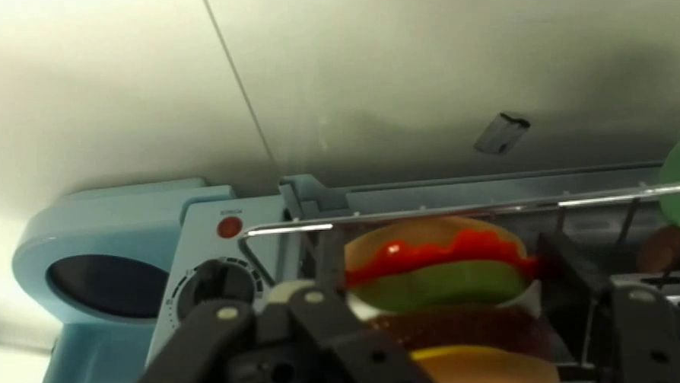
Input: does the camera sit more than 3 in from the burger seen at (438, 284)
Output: yep
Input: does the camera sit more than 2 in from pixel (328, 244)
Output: yep
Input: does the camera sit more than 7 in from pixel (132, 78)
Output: yep
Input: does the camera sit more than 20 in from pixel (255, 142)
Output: nope
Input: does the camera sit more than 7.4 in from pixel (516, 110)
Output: yep
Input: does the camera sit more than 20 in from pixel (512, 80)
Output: nope
